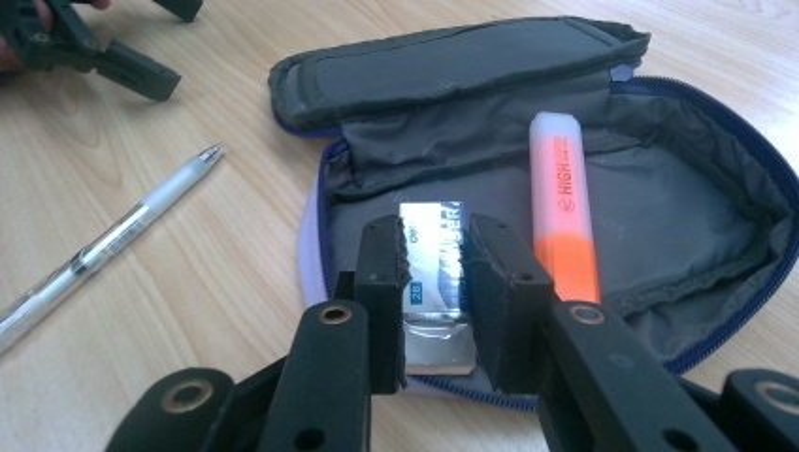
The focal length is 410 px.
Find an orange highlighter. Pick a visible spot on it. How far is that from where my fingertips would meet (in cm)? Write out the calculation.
Where the fingertips would meet: pixel (431, 249), depth ~ 11.2 cm
Orange highlighter: pixel (564, 206), depth ~ 18.3 cm
Forward = object depth - fingertip depth = 18.3 - 11.2 = 7.1 cm
Right of the fingertips ~ 6.5 cm
Down from the fingertips ~ -1.5 cm
Straight-line distance = sqrt(forward**2 + right**2 + down**2) = sqrt(7.1**2 + 6.5**2 + (-1.5)**2) = 9.7 cm
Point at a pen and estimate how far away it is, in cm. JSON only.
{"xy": [114, 249], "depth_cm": 19.6}
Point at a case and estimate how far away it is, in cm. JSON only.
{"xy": [679, 189], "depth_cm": 21.1}
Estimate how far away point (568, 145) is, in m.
0.20
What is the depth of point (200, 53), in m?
0.30
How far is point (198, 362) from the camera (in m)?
0.17
